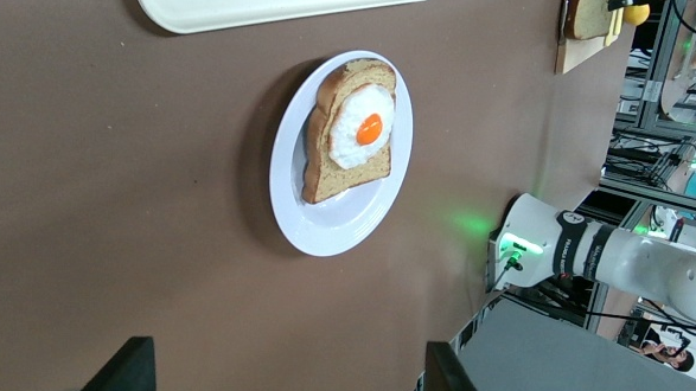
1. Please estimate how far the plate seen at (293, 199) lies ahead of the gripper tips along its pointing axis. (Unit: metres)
Roughly 0.289 m.
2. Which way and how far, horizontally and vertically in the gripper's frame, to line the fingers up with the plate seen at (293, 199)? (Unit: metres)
0.016 m left / 0.030 m up.
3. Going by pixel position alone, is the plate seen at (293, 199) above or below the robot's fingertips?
Above.
